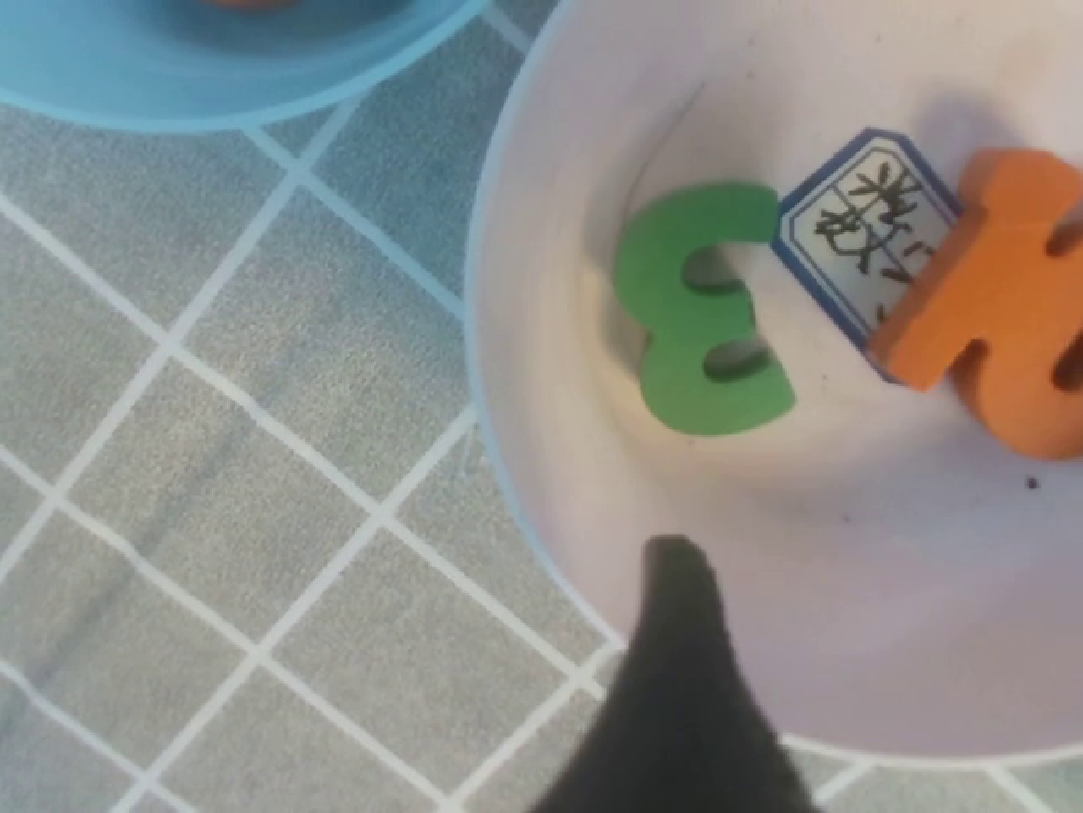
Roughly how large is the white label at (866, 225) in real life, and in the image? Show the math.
Physical span ≈ 2.3 cm
Edges: (819, 169), (911, 278)
Apparent span = √((911 - 819)² + (278 - 169)²) = 143 px
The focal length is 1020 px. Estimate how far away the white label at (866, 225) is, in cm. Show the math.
Depth = focal length × physical span / apparent span = 1020 × 2.3 / 143 = 16.4 cm
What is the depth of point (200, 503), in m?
0.193
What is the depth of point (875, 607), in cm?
16.0
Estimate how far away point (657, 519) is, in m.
0.162
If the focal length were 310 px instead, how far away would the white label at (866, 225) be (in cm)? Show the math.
Depth = focal length × physical span / apparent span = 310 × 2.3 / 143 = 5.0 cm
